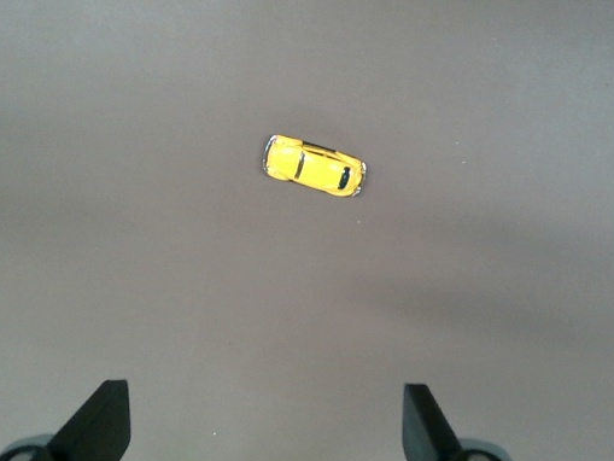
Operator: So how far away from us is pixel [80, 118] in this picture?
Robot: 519 millimetres
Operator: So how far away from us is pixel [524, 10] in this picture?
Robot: 473 millimetres
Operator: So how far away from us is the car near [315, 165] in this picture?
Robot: 494 millimetres
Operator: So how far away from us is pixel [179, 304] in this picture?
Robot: 583 millimetres
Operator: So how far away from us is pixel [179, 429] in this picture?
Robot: 639 millimetres
